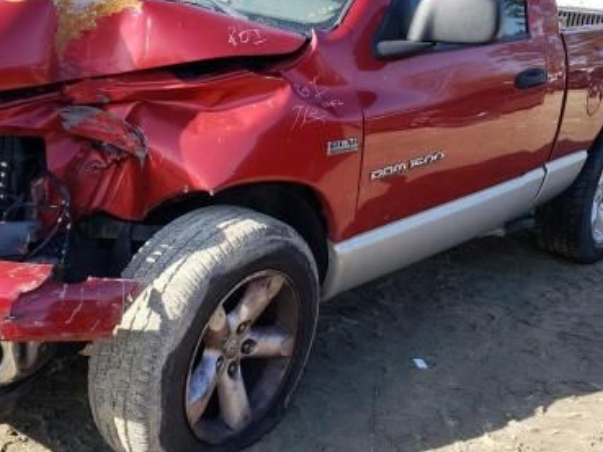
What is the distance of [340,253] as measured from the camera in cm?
324

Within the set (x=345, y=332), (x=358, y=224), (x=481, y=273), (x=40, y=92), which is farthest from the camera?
(x=481, y=273)

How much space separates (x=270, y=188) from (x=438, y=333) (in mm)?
1607

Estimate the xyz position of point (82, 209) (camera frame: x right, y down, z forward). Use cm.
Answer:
(-64, -5, 254)

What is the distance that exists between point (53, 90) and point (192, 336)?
0.82 metres

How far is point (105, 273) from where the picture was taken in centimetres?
280

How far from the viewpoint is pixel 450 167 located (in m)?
3.65

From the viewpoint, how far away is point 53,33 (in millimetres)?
2440

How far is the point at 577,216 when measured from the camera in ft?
17.1

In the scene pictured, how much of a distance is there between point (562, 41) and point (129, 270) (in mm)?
2762

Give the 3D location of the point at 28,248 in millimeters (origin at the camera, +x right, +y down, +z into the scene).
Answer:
(-768, 65, 2435)

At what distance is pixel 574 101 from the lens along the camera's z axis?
14.9 ft

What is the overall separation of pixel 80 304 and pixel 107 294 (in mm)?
80

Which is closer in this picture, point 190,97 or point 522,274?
point 190,97

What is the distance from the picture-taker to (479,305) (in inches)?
185

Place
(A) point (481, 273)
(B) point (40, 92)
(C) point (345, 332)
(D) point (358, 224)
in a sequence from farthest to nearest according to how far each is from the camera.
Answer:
(A) point (481, 273) → (C) point (345, 332) → (D) point (358, 224) → (B) point (40, 92)

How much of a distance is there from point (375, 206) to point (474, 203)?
2.63ft

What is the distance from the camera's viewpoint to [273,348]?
3.02 m

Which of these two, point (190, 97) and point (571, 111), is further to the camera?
point (571, 111)

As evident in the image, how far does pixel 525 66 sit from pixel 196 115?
6.33 ft

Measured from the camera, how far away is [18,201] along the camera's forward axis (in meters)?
2.47

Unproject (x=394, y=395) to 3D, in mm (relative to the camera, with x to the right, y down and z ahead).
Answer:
(368, 678, 3592)

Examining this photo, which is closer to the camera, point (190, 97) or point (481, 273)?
point (190, 97)
